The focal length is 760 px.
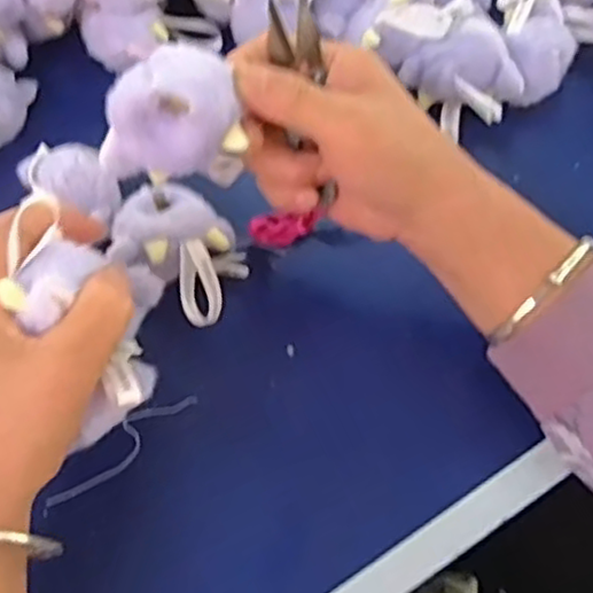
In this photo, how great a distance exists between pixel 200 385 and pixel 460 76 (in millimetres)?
244

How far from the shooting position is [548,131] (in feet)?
1.642

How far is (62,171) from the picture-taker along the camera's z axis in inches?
16.57

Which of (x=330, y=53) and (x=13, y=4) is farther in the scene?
(x=13, y=4)

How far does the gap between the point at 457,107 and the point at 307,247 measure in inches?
5.19

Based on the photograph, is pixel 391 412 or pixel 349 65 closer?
pixel 349 65

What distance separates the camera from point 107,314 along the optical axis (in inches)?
11.49

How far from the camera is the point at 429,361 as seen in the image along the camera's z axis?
0.416 m

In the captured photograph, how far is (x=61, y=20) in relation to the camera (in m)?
0.492

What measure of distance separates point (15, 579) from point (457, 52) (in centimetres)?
37.6

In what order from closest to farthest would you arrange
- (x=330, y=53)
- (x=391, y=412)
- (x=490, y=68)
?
(x=330, y=53)
(x=391, y=412)
(x=490, y=68)

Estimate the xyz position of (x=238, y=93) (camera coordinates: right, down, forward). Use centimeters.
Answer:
(-2.7, -9.1, 33.6)

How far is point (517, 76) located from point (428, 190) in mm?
172

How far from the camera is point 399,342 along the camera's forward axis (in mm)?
422

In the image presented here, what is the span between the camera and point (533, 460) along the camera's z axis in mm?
393

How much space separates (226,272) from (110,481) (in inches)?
5.15

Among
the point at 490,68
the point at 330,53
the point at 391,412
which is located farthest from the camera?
the point at 490,68

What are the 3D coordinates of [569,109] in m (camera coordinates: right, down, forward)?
(0.173, -0.120, 0.507)

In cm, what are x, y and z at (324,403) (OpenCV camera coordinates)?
(1.4, 5.7, 41.4)

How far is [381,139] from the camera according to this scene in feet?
1.119

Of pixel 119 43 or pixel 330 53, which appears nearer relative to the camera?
pixel 330 53

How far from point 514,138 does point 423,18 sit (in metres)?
0.096

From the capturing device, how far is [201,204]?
42.9 cm
